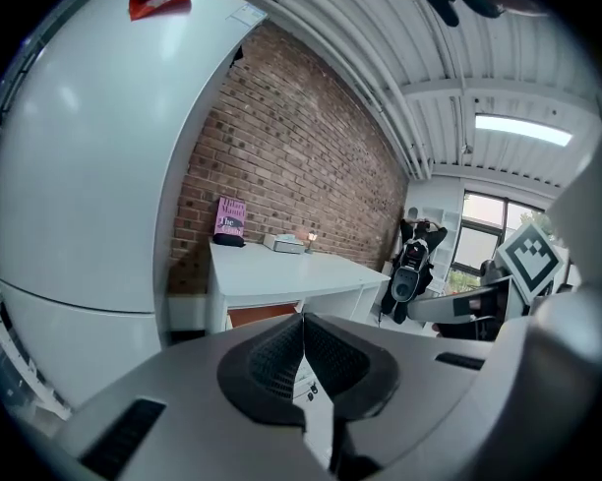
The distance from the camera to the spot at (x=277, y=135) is 86.7 centimetres.
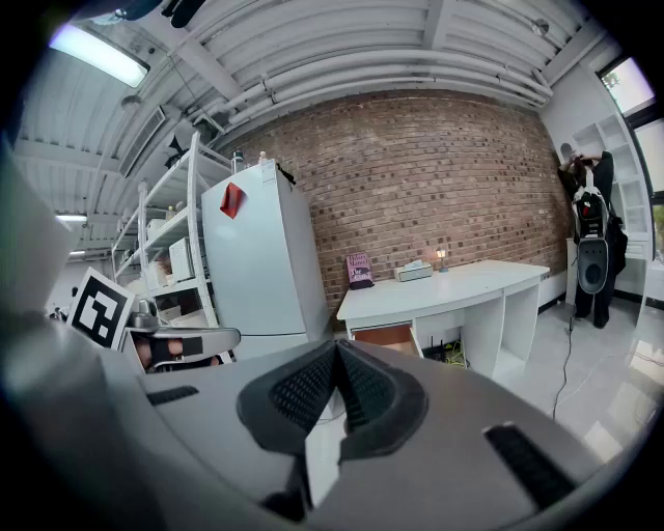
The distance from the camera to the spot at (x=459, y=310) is 99.6 centimetres.
